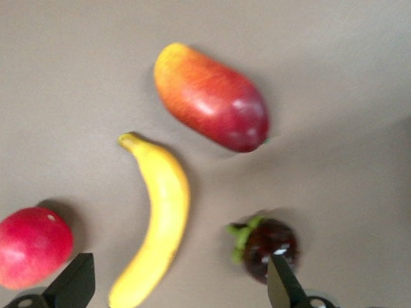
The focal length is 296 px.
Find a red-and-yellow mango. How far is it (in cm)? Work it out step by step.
Position in the image: (212, 98)
Endpoints: (154, 65), (269, 132)
Size in pixels = √((269 − 154)² + (132 − 65)²) = 133 px
Actual size ≈ 11.7 cm
Depth = focal length × actual size ÷ size in pixels = 296 × 11.7 ÷ 133 = 26.0 cm
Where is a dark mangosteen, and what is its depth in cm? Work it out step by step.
Position in the image: (269, 247)
Endpoints: (233, 258), (295, 235)
Size in pixels = √((295 − 233)² + (258 − 235)²) = 66 px
Actual size ≈ 6.5 cm
Depth = focal length × actual size ÷ size in pixels = 296 × 6.5 ÷ 66 = 29.2 cm
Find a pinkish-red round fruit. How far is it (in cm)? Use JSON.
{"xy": [26, 247], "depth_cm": 27.0}
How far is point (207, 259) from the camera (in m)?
0.325
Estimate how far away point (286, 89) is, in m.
0.291
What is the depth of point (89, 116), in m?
0.310
